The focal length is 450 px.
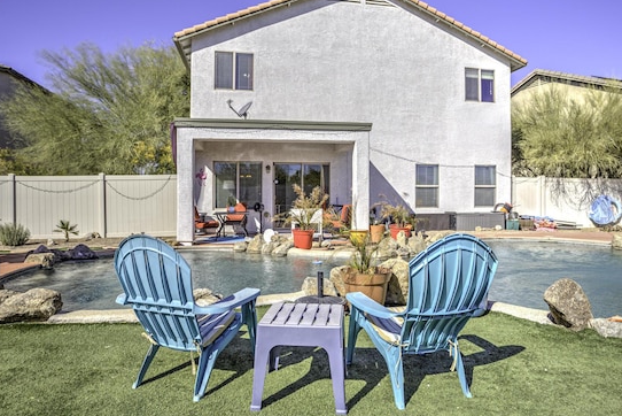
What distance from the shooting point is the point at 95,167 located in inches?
854

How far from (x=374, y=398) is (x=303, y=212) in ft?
31.9

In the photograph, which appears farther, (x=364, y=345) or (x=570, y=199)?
(x=570, y=199)

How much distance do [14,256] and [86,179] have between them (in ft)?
13.7

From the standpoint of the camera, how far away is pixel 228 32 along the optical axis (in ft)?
50.3

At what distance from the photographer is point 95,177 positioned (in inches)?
571

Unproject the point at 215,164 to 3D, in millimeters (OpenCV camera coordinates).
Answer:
(-3364, -1520, 16005)

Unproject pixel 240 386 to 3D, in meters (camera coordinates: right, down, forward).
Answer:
(-0.56, 1.43, 3.65)

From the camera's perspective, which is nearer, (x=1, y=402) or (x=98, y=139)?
(x=1, y=402)

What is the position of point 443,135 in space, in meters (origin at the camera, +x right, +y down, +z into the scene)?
(4.98, -2.74, 16.69)

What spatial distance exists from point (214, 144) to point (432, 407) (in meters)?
13.7

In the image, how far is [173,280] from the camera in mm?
3356

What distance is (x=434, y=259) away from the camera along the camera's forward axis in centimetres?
325

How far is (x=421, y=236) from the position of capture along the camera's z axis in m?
12.2

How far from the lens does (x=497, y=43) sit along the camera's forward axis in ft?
55.7

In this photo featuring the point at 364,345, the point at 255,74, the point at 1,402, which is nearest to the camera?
the point at 1,402

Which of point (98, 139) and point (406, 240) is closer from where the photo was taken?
point (406, 240)

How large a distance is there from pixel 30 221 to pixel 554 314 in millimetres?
14583

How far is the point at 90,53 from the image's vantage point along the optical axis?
21568mm

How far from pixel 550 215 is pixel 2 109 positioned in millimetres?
24732

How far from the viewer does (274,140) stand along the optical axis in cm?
1334

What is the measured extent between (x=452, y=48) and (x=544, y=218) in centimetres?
763

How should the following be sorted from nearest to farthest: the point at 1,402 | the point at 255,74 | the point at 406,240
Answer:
the point at 1,402
the point at 406,240
the point at 255,74
